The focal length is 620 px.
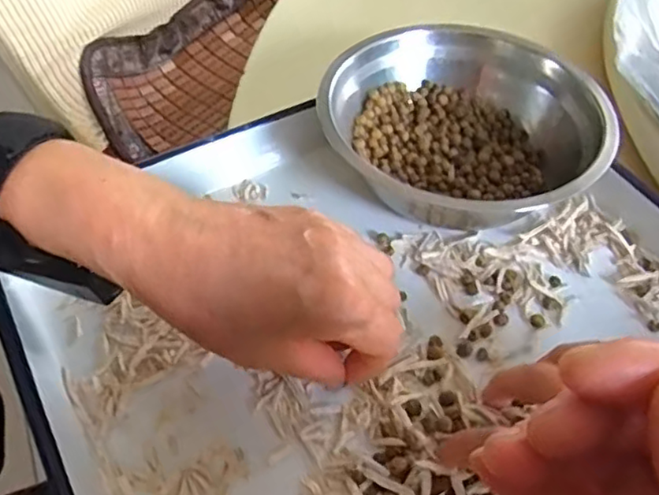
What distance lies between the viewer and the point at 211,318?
0.25 metres

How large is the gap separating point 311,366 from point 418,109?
0.23 meters

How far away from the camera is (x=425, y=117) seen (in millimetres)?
434

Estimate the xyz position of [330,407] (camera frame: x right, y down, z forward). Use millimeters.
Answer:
(1, 80, 311)

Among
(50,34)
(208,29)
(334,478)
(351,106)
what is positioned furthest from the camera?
(208,29)

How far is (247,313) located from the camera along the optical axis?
0.25m

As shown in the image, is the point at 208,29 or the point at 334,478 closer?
the point at 334,478

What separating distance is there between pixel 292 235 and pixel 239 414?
4.13 inches

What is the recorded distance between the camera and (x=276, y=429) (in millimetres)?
306

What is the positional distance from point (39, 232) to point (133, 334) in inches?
4.19

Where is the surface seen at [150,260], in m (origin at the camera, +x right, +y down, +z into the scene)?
(-0.070, 0.005, 0.243)

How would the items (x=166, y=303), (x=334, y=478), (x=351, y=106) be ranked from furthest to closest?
1. (x=351, y=106)
2. (x=334, y=478)
3. (x=166, y=303)

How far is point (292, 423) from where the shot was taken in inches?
12.14

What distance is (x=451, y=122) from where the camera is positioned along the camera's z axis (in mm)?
436

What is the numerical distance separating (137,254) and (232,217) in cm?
4.4

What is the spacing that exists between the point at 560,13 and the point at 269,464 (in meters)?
0.46

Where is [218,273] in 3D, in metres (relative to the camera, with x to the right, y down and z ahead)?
(-0.043, 0.010, 0.243)

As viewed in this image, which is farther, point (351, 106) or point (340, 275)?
point (351, 106)

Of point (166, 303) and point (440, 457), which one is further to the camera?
point (440, 457)

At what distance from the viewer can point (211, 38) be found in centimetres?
95.6

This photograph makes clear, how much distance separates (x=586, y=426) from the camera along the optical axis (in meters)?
0.16

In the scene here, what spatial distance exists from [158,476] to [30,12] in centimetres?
64.5

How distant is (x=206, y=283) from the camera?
0.797ft
